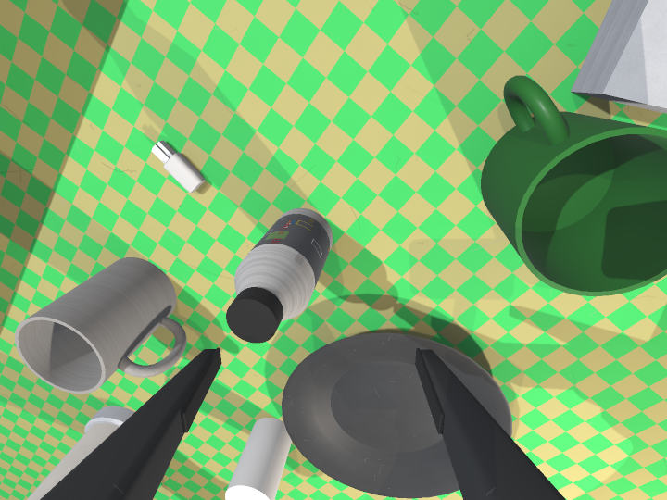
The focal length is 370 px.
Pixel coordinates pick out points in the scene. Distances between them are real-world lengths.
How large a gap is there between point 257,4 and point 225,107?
0.07 meters

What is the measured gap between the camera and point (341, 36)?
0.830 feet

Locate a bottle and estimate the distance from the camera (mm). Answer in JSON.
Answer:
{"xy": [279, 275], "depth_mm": 223}

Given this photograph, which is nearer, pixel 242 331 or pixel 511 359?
pixel 242 331

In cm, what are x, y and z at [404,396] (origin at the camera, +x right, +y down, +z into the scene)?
(7.2, 14.8, 37.3)

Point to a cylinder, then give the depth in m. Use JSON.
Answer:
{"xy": [260, 462], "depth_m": 0.374}

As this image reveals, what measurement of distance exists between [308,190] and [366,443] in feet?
0.95

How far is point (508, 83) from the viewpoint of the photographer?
206 mm

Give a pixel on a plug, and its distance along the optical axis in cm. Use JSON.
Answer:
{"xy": [178, 167], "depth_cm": 30.0}

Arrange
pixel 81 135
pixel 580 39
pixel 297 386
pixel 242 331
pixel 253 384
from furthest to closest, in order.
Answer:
pixel 253 384
pixel 297 386
pixel 81 135
pixel 580 39
pixel 242 331

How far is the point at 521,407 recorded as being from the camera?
0.36 m

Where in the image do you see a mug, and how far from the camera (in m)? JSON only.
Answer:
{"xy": [583, 198], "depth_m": 0.268}

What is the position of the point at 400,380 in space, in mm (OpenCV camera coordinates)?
(66, 129, 365)

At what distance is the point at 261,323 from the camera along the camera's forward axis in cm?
20.8

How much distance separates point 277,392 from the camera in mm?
404

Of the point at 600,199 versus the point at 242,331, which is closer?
the point at 242,331

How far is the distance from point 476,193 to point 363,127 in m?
0.10

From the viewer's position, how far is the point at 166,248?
34.9 cm

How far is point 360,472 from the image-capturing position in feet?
1.36

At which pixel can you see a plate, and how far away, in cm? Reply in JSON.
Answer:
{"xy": [380, 414], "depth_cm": 38.8}

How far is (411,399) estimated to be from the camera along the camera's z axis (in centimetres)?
37.3

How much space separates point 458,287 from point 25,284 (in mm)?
447
